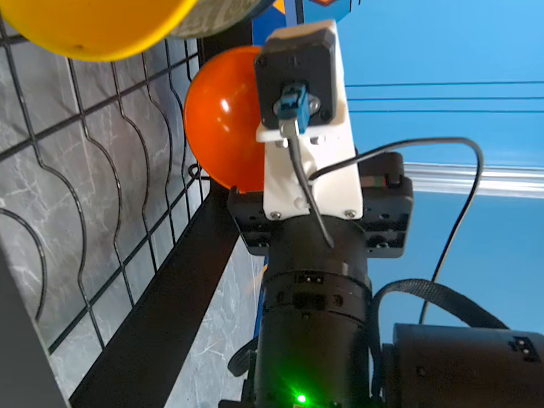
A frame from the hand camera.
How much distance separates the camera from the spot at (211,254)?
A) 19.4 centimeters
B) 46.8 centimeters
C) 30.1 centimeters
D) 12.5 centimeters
C
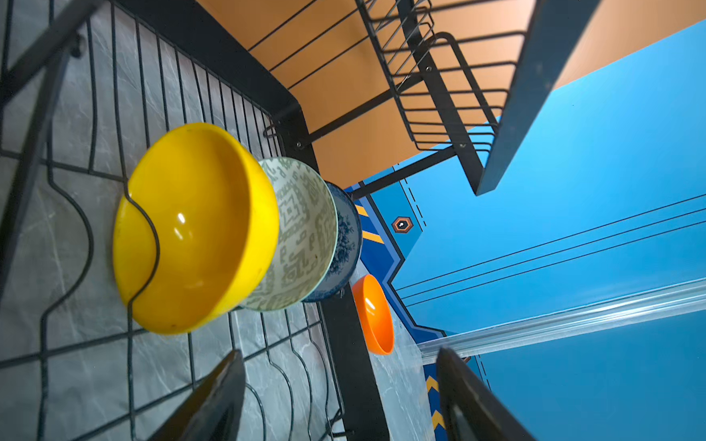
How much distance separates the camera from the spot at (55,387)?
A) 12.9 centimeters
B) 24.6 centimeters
A
